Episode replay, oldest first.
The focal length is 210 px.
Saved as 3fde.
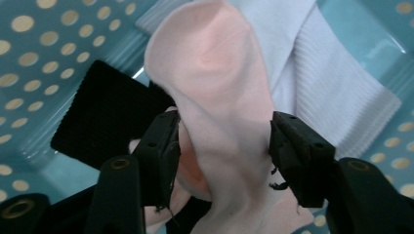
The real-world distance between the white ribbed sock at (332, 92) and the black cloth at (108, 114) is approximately 164 millimeters.
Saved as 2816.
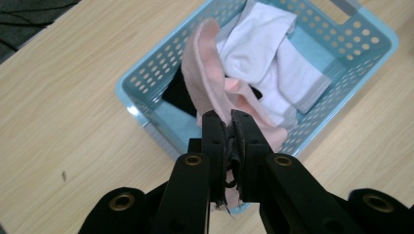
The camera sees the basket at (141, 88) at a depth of 300 millimeters.
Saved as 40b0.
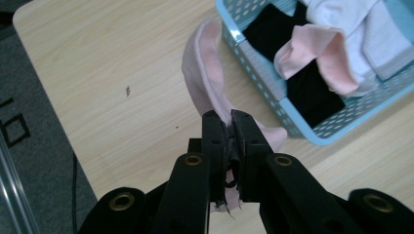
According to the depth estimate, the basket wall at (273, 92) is 232 millimeters from the camera.
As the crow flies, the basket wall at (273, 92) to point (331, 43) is 112 millimeters.
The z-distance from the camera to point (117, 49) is 330 millimeters.
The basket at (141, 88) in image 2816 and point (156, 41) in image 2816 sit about 102 millimeters from each other.
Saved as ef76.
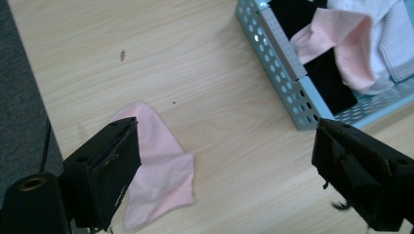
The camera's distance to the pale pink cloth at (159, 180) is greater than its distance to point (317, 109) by 58 millimeters.
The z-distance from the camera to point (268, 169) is 269 millimeters.
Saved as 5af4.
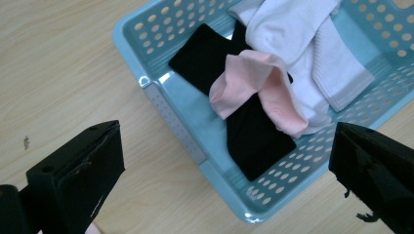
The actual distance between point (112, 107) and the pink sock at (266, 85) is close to 183 millimeters.
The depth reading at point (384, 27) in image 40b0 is 308 millimeters.
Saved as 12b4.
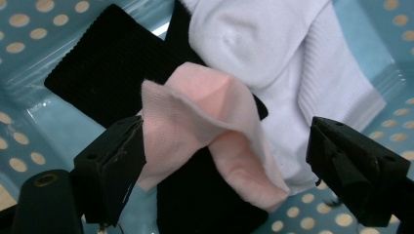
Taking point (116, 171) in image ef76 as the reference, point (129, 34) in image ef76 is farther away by 209 millimeters.
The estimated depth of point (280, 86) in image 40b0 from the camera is 313 millimeters.
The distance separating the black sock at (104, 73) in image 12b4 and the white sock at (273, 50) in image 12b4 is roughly 116 millimeters.
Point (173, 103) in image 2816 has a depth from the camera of 326 millimeters.
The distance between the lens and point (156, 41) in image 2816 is 353 millimeters.
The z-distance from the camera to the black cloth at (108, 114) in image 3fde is 152 millimeters.
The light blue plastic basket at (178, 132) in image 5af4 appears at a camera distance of 175 millimeters.
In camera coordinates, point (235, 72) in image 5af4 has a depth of 228 millimeters.
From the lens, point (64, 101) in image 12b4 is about 145 millimeters away.
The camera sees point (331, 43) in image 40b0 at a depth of 266 millimeters.
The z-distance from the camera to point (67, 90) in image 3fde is 151 millimeters.
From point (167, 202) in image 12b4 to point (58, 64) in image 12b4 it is 118 millimeters.
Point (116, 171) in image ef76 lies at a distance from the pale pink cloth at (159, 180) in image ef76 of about 193 millimeters.
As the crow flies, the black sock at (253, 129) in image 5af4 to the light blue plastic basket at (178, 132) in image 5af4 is 108 millimeters.
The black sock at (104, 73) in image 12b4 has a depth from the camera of 143 millimeters.
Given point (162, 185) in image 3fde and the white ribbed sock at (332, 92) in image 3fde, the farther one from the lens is the white ribbed sock at (332, 92) in image 3fde.
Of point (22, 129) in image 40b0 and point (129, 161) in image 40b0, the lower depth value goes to point (129, 161) in image 40b0.
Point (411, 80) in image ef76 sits 268 millimeters from the camera.
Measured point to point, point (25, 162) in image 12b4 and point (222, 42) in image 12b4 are 136 millimeters apart.
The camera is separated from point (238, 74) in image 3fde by 107 millimeters.
